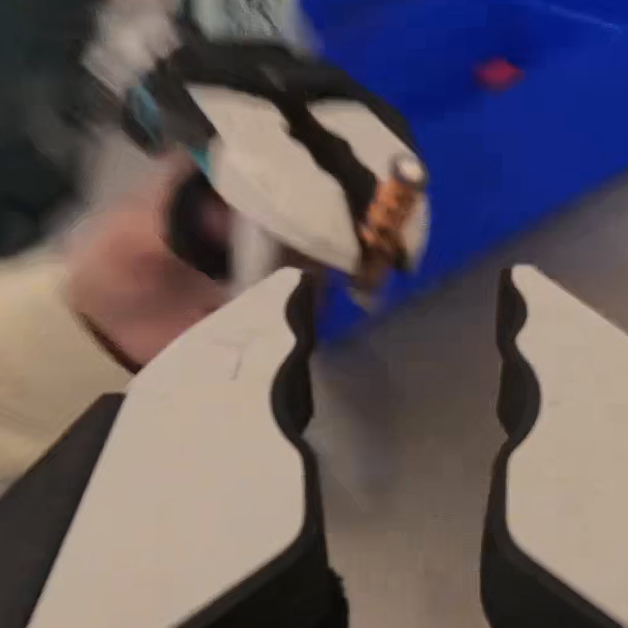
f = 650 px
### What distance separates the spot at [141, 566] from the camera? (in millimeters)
72 mm

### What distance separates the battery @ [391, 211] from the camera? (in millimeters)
163 mm

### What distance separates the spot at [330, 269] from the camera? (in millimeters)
373 mm

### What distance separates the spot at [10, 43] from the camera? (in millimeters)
1993 mm

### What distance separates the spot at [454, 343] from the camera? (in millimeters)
367 mm

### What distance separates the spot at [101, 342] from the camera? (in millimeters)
348 mm

